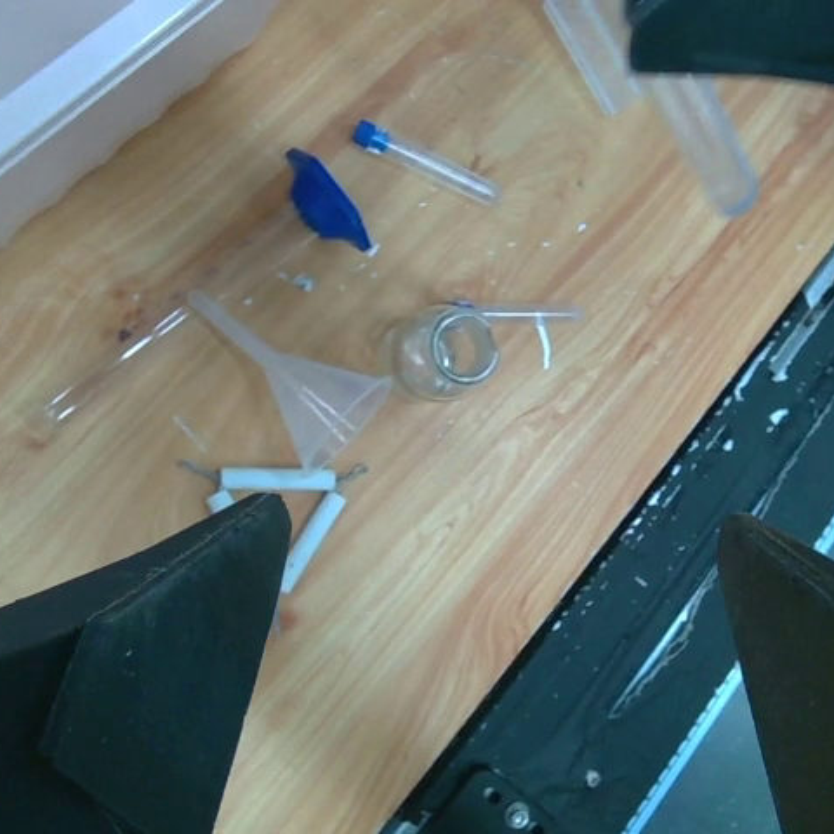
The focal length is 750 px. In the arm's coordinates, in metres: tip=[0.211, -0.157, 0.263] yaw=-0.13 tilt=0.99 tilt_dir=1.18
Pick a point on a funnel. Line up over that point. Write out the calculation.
Funnel: at (327, 398)
Spot straight below the gripper: (327, 488)
Gap right in the image ≈ -0.004 m
Gap up in the image ≈ 0.044 m
Image right, in the arm's axes = (cos(yaw), sin(yaw)) = (cos(-0.13), sin(-0.13)) = (0.992, -0.130)
Image up, in the arm's axes = (-sin(yaw), cos(yaw)) = (0.130, 0.992)
Move = gap right · image right + gap up · image up = -0.004 · (0.992, -0.130) + 0.044 · (0.130, 0.992) = (0.002, 0.044) m
Goal = tip + move = (0.211, -0.157) + (0.002, 0.044) = (0.213, -0.113) m
Distance to move = √(0.002² + 0.044²) = 0.044 m
Lined up to begin with (within 0.02 m)? 0.044 ≥ 0.02, so no
